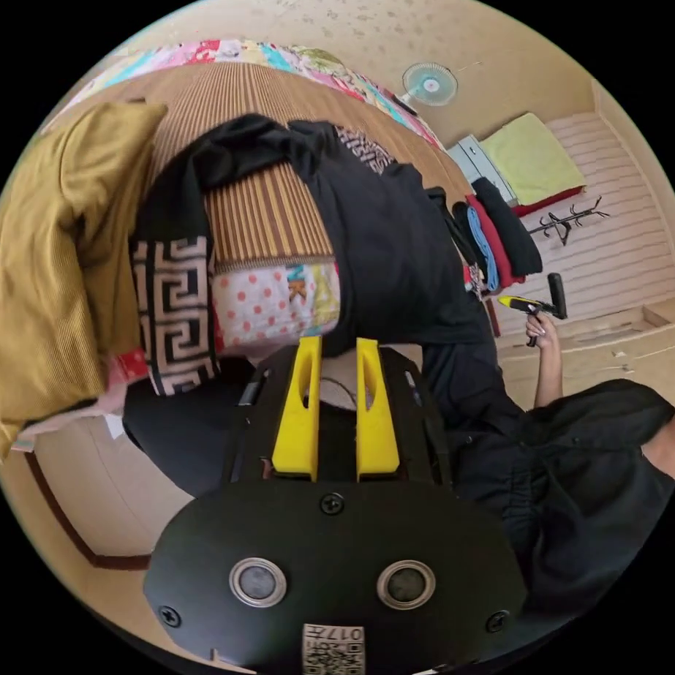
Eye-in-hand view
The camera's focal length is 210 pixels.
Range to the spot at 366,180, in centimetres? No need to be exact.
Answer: 31 cm
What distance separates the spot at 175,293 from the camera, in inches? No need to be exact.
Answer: 6 in
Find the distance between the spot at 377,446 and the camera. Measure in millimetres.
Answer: 65 mm
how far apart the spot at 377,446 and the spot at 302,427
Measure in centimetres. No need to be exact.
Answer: 3 cm
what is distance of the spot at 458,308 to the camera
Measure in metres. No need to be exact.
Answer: 0.56 m
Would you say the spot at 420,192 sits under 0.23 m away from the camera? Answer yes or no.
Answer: no
